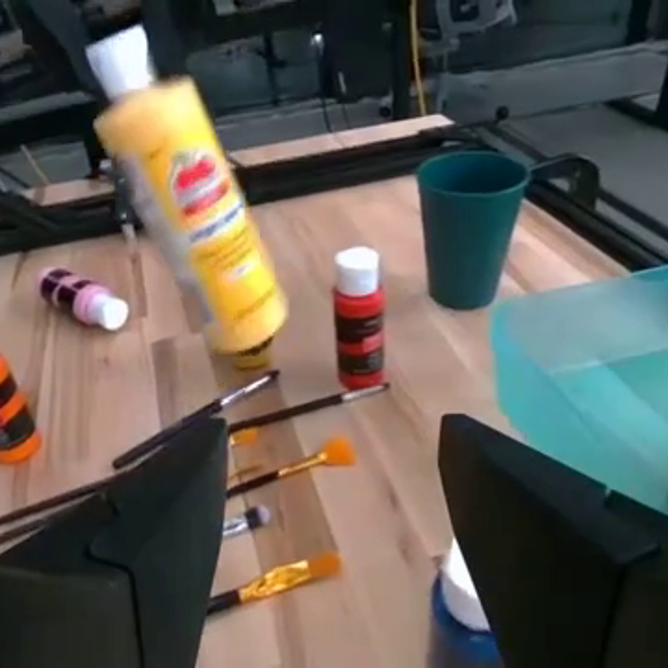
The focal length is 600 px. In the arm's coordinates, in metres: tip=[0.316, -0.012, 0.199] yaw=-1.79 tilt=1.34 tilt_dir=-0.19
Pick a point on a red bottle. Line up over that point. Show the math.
Red bottle: pixel (359, 320)
Where the gripper would land: below the image
Gap right in the image ≈ 0.017 m
Gap up in the image ≈ 0.249 m
Image right, in the arm's axes = (cos(yaw), sin(yaw)) = (cos(-1.79), sin(-1.79)) = (-0.217, -0.976)
Image up, in the arm's axes = (-sin(yaw), cos(yaw)) = (0.976, -0.217)
Move = gap right · image right + gap up · image up = 0.017 · (-0.217, -0.976) + 0.249 · (0.976, -0.217) = (0.239, -0.071) m
Goal = tip + move = (0.316, -0.012) + (0.239, -0.071) = (0.555, -0.083) m
Length of the move = √(0.239² + (-0.071)²) = 0.249 m
Lined up already (within 0.02 m)? 0.249 ≥ 0.02, so no
